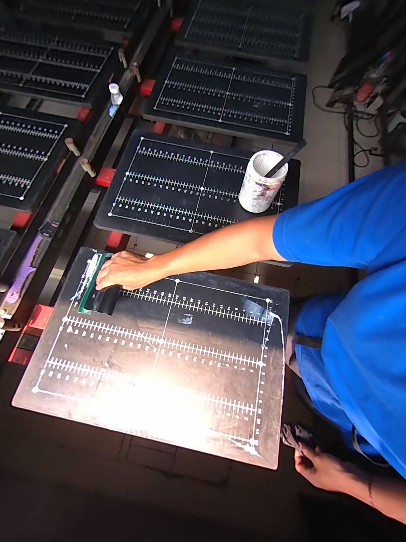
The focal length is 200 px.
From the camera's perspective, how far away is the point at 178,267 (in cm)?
41.9

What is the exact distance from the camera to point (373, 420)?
1.002ft

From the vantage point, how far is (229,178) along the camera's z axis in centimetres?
68.9

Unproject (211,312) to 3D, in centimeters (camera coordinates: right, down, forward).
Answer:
(2.1, 10.9, 53.2)

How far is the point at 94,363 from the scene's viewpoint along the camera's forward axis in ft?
1.59

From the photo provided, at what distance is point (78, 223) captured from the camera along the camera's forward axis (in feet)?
5.16

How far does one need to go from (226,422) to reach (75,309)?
45.5 centimetres

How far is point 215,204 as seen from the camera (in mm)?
642

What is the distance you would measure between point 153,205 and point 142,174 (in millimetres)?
124

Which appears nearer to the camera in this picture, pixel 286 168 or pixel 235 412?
pixel 235 412

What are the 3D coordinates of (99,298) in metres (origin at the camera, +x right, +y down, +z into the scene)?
(-0.245, 0.064, 0.480)

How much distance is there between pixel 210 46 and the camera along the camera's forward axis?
95.0 centimetres

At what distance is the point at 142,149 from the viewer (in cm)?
70.8

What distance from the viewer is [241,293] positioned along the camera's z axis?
21.67 inches

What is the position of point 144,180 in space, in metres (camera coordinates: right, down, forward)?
(-0.191, -0.296, 0.664)

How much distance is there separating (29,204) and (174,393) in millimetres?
693

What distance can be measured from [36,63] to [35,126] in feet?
1.29

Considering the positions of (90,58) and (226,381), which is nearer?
(226,381)

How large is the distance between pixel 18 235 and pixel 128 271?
425mm

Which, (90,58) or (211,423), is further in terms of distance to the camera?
(90,58)

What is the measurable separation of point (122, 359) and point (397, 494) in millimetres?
584
